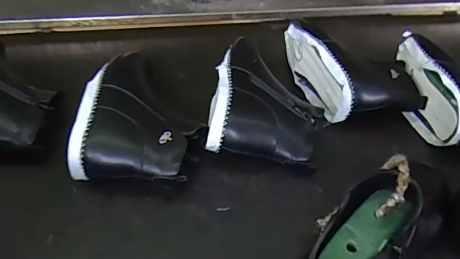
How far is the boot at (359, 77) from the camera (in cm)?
64.5
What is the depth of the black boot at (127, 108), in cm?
55.6
